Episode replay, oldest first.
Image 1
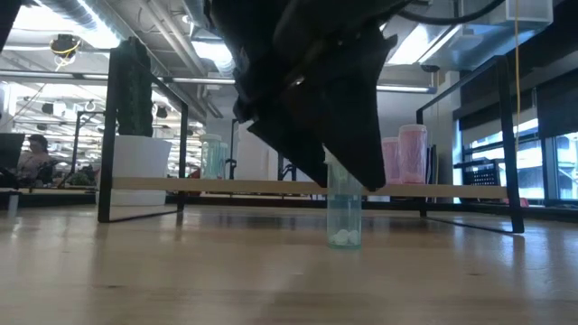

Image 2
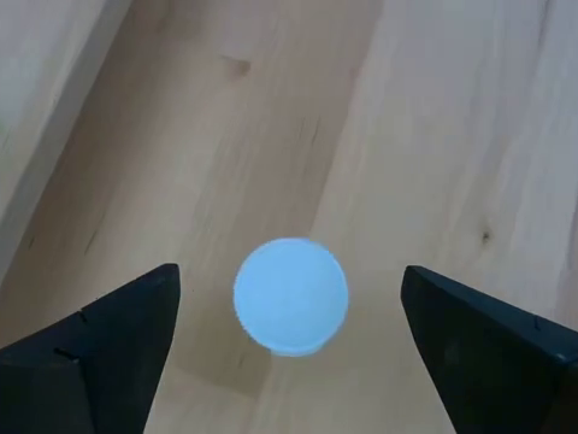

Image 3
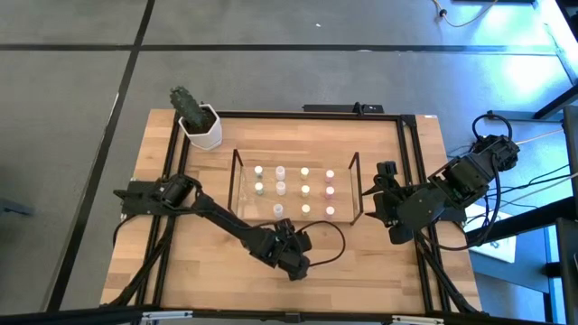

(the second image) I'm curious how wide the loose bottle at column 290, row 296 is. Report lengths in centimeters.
About 2.7 centimetres.
